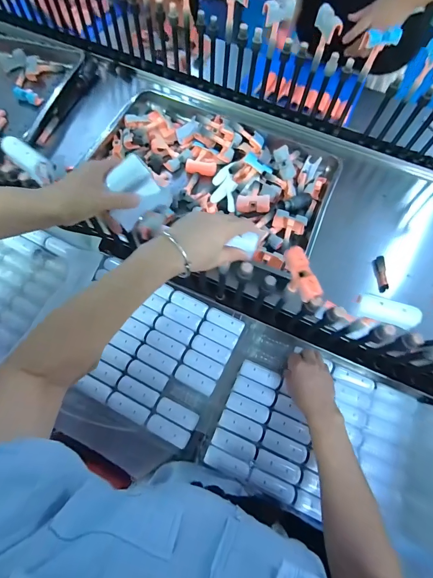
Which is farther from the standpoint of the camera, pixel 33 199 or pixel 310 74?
pixel 310 74

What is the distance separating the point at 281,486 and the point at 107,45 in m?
1.221

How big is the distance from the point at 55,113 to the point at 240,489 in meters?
0.997

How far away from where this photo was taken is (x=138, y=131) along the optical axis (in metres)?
0.783

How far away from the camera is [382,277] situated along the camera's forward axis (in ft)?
2.273

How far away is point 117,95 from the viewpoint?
3.490ft

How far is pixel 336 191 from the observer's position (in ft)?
3.242

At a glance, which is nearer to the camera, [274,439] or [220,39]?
[274,439]

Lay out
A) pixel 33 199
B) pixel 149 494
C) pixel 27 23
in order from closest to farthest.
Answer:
pixel 149 494 → pixel 33 199 → pixel 27 23

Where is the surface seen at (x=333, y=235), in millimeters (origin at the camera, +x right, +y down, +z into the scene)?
(414, -187, 1078)

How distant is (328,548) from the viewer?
357 mm

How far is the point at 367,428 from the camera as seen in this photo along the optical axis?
1.742ft

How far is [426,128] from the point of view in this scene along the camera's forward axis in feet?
2.495

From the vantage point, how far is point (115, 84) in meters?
1.048

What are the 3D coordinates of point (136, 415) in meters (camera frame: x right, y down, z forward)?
(-0.139, 0.221, 0.530)

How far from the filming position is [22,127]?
0.828 meters

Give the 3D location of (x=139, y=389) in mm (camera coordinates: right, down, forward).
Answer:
(-136, 178, 536)

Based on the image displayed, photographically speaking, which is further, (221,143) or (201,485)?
(221,143)

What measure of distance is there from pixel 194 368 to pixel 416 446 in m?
0.405

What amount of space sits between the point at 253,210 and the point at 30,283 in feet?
1.649

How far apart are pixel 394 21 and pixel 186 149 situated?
57.9 centimetres

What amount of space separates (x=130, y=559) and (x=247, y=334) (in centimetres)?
41.9

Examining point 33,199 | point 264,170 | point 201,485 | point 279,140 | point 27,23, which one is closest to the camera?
point 33,199
